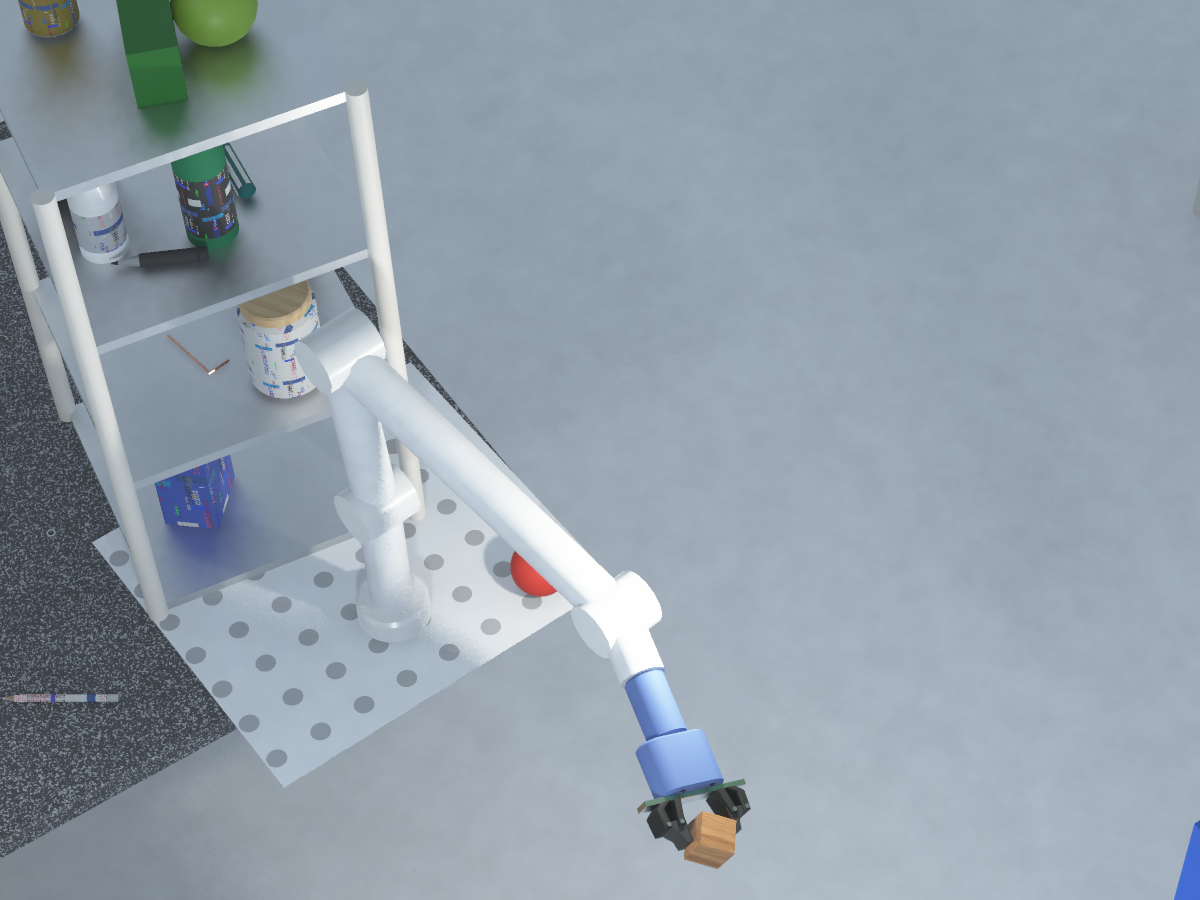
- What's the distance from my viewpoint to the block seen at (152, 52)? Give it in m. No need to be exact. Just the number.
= 2.5
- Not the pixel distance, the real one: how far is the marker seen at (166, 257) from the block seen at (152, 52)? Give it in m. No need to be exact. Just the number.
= 0.3
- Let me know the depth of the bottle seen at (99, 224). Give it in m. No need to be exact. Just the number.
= 2.6
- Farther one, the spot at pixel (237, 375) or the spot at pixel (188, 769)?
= spot at pixel (188, 769)
